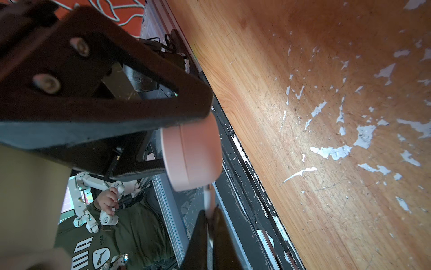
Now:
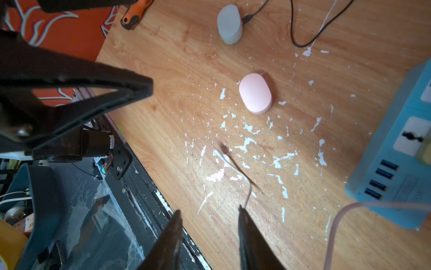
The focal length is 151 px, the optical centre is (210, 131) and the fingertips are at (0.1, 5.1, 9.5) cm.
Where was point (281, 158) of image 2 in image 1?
out of view
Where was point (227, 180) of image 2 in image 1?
[352, 164]
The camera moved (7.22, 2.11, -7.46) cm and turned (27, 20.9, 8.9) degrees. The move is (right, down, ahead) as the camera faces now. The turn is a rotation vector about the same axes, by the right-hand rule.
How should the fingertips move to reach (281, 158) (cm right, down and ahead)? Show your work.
Match in image 1: out of view, so can't triangulate
Depth by eye ~ 22.3 cm
Right of the camera ~ 10.4 cm
Down from the camera ~ 3.7 cm
From the fingertips = (right, down, depth) - fingertips = (10.4, 3.7, 22.3) - (0.1, 5.1, 9.5) = (10.3, -1.4, 12.8) cm
Would the fingertips close on that exact spot? no
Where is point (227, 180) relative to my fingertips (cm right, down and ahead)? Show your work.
Match in image 1: (352, 164)
Lens distortion: small
Corrected for the turn = (352, 164) rotated by (-27, -20.9, -8.9) degrees = (295, 214)
Shift in x = 295 - 227 = 68 px
Pixels from centre = 295 - 210 = 85 px
Depth = (focal length * move right - pixels from centre * move ahead) / shift = (151 * 7.22 - 85 * (-7.46)) / 68 = (1090.22 - (-634.1)) / 68 = 1724.32 / 68 = 25.4 cm
Right of the camera ~ 2.8 cm
Down from the camera ~ 7.6 cm
From the fingertips = (right, down, depth) - fingertips = (2.8, 7.6, 25.4) - (0.1, 5.1, 9.5) = (2.7, 2.5, 15.9) cm
Would the fingertips close on that exact spot? no
